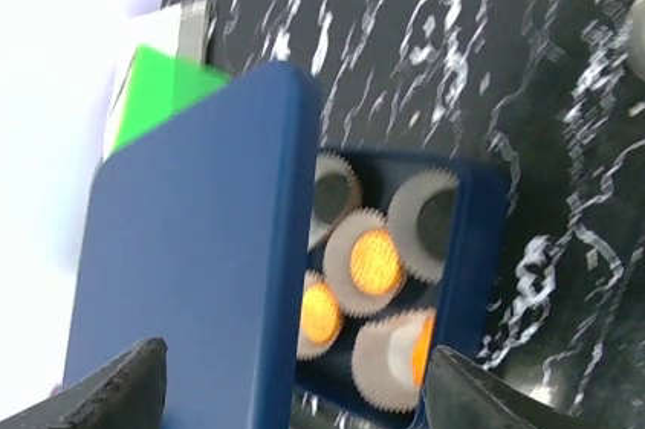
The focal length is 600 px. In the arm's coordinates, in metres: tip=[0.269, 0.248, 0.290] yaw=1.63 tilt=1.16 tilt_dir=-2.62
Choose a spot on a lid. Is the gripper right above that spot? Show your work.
Lid: pixel (199, 359)
Going straight down, the gripper lands at: (639, 336)
Error right in the image ≈ -0.068 m
Error up in the image ≈ -0.005 m
Image right, in the arm's axes = (cos(yaw), sin(yaw)) = (cos(1.63), sin(1.63)) = (-0.059, 0.998)
Image up, in the arm's axes = (-sin(yaw), cos(yaw)) = (-0.998, -0.059)
Move = error right × image right + error up × image up = -0.068 × (-0.059, 0.998) + (-0.005) × (-0.998, -0.059) = (0.009, -0.068) m
Goal = tip + move = (0.269, 0.248) + (0.009, -0.068) = (0.278, 0.180) m
Distance to move = √(0.009² + (-0.068)²) = 0.069 m
Lined up (within 0.02 m)? 0.069 ≥ 0.02, so no
